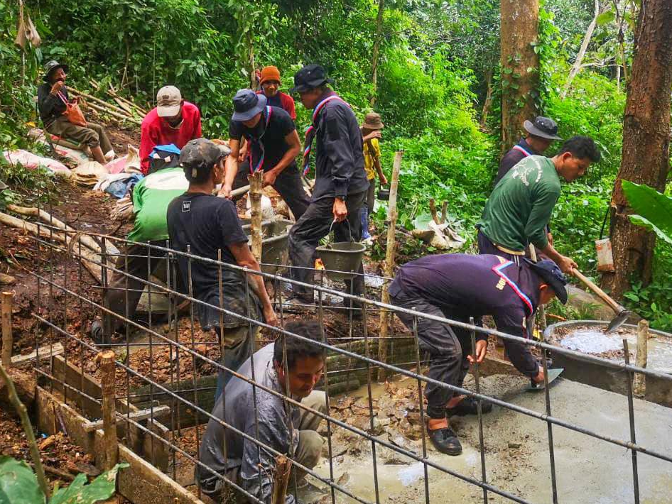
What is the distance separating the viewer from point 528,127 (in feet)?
16.5

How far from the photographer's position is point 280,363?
299 cm

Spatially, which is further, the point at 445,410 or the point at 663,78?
the point at 663,78

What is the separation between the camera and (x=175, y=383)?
169 inches

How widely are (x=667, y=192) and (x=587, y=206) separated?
208cm

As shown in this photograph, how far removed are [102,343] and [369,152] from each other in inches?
191

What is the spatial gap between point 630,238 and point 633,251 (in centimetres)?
14

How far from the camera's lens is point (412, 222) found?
27.8ft

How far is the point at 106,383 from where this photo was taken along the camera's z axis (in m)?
3.35

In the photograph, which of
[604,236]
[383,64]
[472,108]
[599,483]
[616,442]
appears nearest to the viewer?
[616,442]

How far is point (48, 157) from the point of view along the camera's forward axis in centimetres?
842

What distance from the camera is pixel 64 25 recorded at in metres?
11.2

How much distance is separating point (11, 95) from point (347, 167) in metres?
4.70

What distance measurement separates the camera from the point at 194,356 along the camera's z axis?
127 inches

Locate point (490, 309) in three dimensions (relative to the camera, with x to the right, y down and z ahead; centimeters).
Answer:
(91, 34, 408)

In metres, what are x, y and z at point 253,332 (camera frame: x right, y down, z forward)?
(-0.36, 0.36, 3.21)

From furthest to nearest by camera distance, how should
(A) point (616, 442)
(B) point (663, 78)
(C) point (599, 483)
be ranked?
(B) point (663, 78) > (C) point (599, 483) > (A) point (616, 442)

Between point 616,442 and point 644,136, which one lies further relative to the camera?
point 644,136

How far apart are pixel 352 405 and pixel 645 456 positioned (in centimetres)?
187

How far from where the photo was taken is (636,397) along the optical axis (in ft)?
15.2

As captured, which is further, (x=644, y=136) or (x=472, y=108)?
(x=472, y=108)

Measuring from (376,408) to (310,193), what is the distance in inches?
145

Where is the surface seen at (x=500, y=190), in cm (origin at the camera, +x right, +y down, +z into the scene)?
(110, -41, 459)
